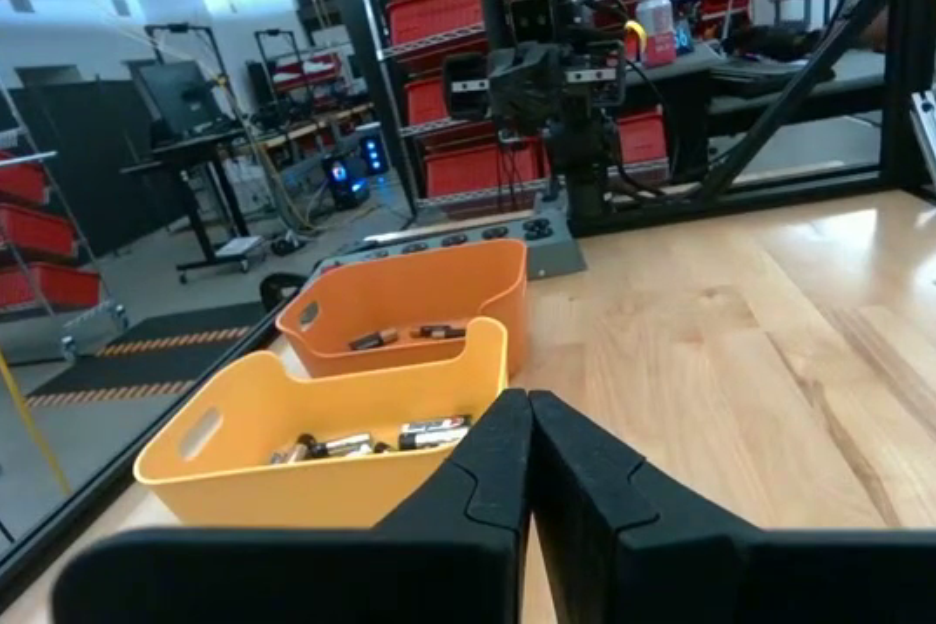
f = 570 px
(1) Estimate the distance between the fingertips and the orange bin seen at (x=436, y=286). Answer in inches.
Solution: About 17.6 inches straight-line.
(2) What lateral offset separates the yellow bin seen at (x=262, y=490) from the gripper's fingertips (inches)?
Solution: 4.8 inches to the left, more or less.
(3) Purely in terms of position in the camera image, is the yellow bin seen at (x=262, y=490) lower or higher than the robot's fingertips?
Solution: In the camera image, the yellow bin seen at (x=262, y=490) appears lower than the robot's fingertips.
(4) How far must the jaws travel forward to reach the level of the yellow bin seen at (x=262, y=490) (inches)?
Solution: Still 5.3 inches.
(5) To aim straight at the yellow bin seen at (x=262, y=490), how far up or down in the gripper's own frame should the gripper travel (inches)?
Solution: You need 4.8 inches down.
